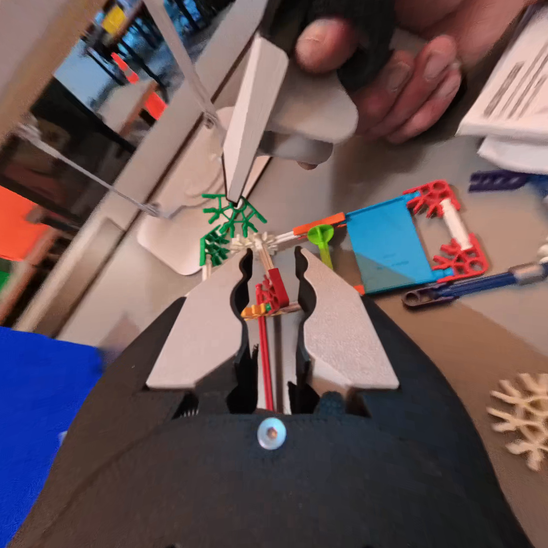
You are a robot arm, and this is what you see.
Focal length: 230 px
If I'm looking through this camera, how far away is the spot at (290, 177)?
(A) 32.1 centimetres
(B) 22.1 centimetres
(B) 22.1 centimetres
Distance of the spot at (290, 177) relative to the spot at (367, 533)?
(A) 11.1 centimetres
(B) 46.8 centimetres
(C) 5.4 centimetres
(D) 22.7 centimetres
(D) 22.7 centimetres
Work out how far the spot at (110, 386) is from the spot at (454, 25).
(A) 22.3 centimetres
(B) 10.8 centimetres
(A) 22.3 centimetres
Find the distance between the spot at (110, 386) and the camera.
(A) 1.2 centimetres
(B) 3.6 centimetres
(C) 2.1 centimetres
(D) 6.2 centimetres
(D) 6.2 centimetres
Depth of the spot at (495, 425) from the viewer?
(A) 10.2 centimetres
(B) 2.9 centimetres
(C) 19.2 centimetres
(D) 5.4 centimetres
(A) 10.2 centimetres
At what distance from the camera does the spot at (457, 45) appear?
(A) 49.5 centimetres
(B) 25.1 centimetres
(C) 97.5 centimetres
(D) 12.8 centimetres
(D) 12.8 centimetres
